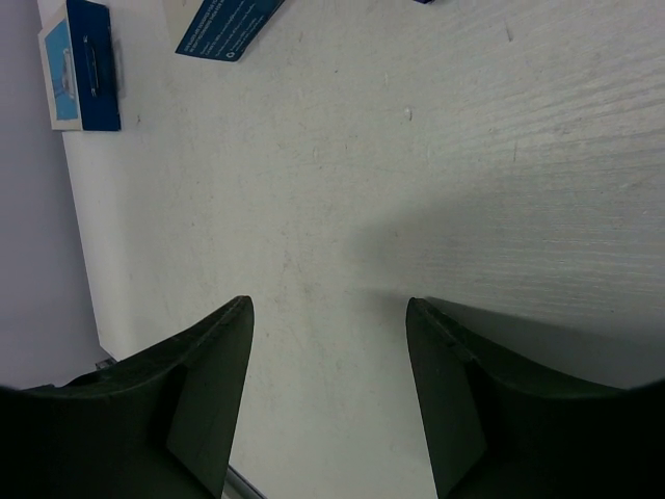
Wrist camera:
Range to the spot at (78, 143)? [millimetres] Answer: The depth is 574 mm.
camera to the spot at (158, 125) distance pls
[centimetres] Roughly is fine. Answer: Estimated at 33 cm.
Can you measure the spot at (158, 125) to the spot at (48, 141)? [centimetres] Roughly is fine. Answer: ~50 cm
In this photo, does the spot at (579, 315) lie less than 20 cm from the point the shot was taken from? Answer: Yes.
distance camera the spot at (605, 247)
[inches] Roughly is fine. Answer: Roughly 4 in.
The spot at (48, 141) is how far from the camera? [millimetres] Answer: 685 mm, roughly.
